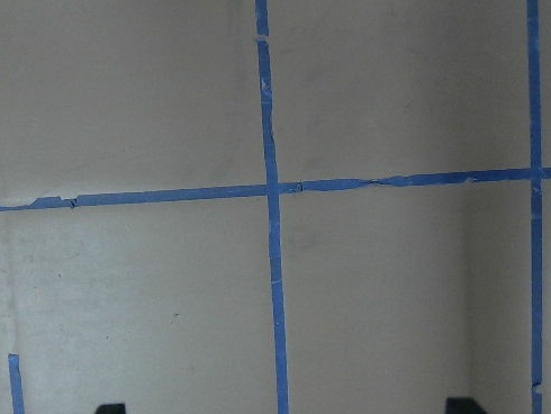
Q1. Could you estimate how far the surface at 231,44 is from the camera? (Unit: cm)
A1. Approx. 46.3 cm.

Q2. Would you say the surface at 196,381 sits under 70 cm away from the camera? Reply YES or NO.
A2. YES.

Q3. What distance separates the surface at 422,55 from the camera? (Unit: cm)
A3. Approx. 47.4 cm.

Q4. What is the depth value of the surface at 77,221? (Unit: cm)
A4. Approx. 46.2 cm.

